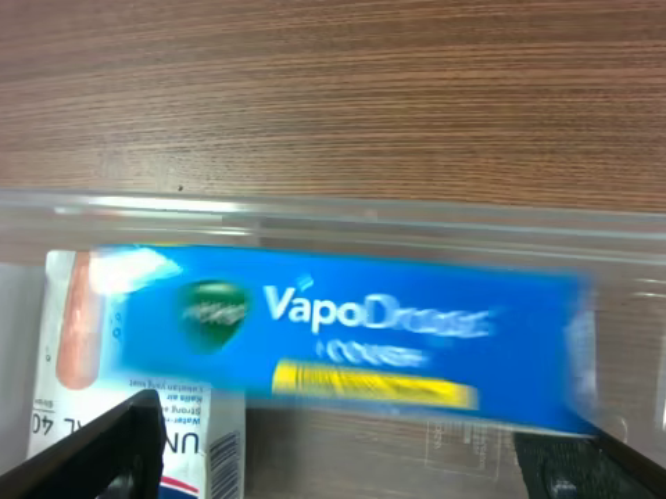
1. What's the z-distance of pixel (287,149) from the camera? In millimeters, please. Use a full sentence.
The depth of pixel (287,149) is 221 mm.
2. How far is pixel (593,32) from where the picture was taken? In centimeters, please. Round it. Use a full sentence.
From where the picture was taken, pixel (593,32) is about 19 cm away.
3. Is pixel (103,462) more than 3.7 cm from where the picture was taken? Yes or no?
yes
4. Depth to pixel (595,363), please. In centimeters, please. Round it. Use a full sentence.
The estimated depth of pixel (595,363) from the camera is 18 cm.
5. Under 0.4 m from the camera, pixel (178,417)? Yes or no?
yes
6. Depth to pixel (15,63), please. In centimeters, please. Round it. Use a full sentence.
The depth of pixel (15,63) is 27 cm.
